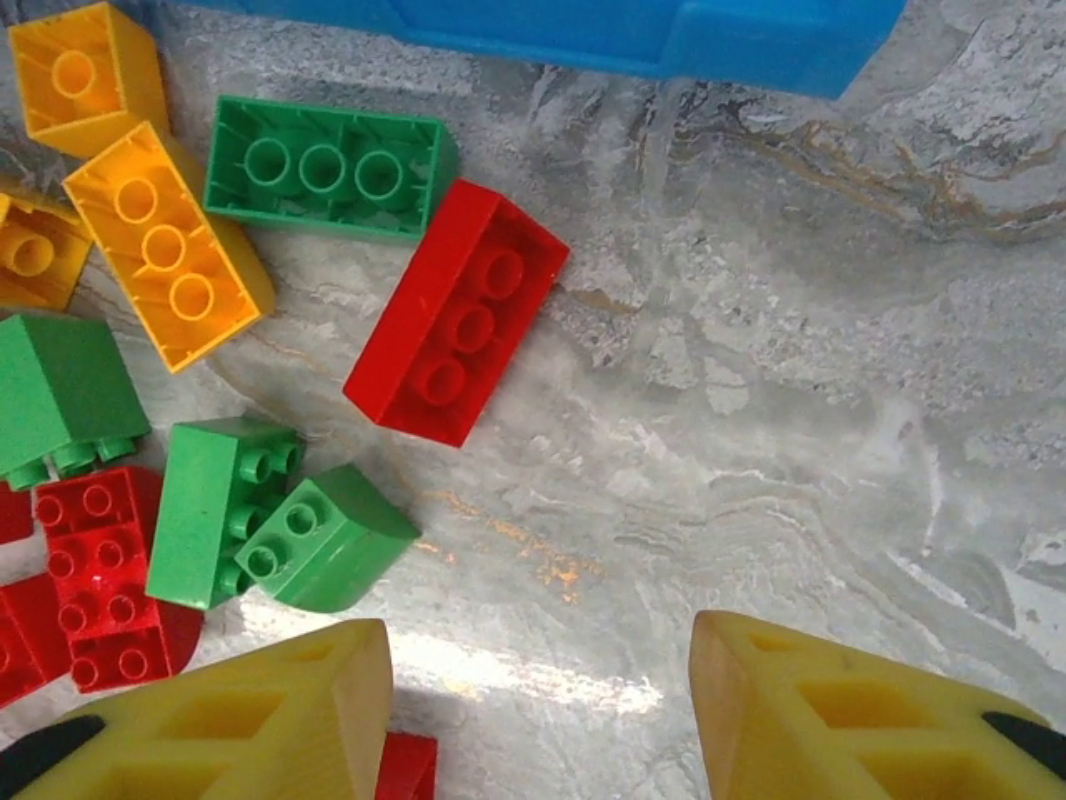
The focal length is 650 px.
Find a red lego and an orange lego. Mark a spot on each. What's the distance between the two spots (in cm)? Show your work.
Red lego: at (483, 270), depth ≈ 16.3 cm
Orange lego: at (194, 279), depth ≈ 18.3 cm
Offset across the image ≈ 8.4 cm
Depth offset = 18.3 - 16.3 = 2.0 cm
Total distance = √(offset across the image² + depth offset²) = √(8.4² + 2.0²) = 8.6 cm
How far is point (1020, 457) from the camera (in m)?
0.175
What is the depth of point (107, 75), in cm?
18.4
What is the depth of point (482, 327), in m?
0.174
